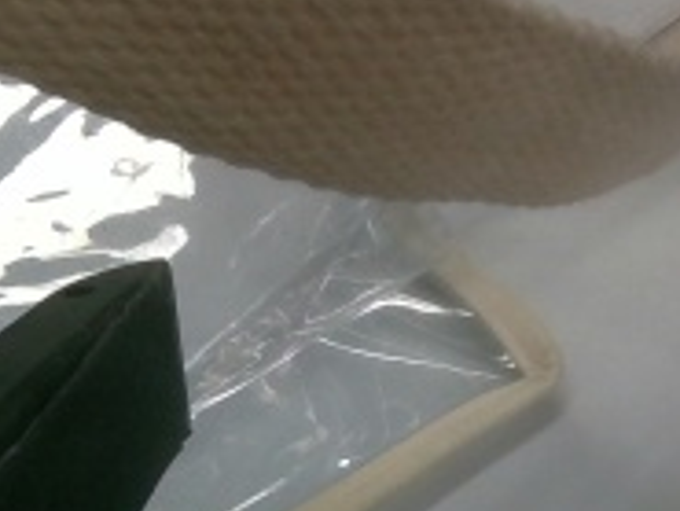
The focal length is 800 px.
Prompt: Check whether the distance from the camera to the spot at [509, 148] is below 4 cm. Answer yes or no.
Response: no

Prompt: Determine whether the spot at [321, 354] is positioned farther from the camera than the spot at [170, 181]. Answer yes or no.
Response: no

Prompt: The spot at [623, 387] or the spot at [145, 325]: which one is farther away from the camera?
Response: I think the spot at [623, 387].

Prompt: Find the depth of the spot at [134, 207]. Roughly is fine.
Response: 24 cm from the camera.

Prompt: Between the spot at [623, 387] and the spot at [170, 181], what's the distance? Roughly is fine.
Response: Close to 14 cm.

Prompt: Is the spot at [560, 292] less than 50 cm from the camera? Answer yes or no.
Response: yes

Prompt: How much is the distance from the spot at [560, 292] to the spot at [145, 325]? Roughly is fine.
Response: They're about 15 cm apart.

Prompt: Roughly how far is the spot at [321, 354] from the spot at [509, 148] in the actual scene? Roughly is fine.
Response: Best guess: 13 cm.

